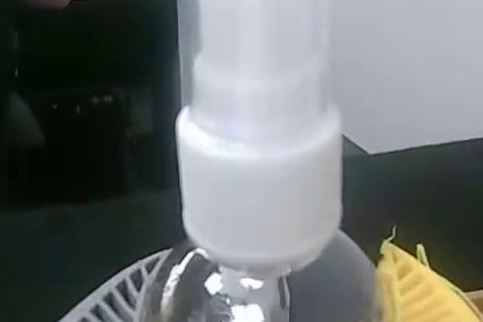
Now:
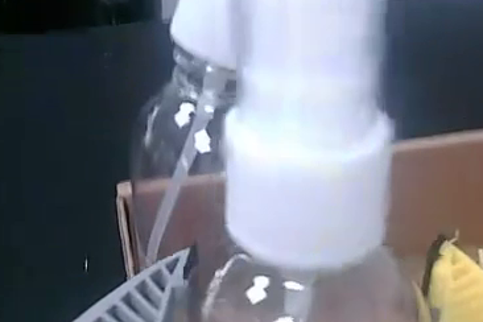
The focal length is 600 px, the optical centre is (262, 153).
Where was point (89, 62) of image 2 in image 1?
[132, 225]
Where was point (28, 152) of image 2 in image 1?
hidden
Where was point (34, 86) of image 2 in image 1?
[89, 249]
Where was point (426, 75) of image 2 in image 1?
[419, 223]
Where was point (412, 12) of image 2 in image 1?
[405, 163]
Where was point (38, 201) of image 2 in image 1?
out of view
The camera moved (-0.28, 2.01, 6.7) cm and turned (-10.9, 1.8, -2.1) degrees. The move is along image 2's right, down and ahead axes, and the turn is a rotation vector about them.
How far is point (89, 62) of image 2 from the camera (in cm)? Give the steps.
Same point in image 1: (132, 225)
Lens distortion: small
Without the rotation = (132, 225) rotated by (10.9, -1.8, 2.1) degrees = (112, 105)
Disparity in y = 105 - 62 = 43 px
Pixels from centre = 105 - 153 = -48 px
Depth = (focal length * move down - pixels from centre * move ahead) / disparity = (600 * 2.01 - (-48) * 6.7) / 43 = (1206 - (-321.6)) / 43 = 1527.6 / 43 = 35.5 cm
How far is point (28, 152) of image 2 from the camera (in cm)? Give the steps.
Same point in image 1: hidden, so can't triangulate
Estimated depth ~ 28.2 cm
